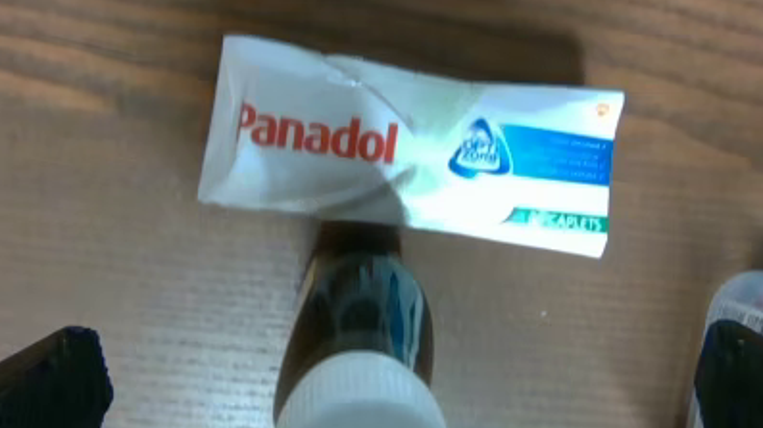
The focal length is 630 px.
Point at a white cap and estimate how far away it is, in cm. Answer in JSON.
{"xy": [358, 425], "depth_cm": 9.6}
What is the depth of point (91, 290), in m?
0.201
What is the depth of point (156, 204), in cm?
20.4
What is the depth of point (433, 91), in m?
0.178
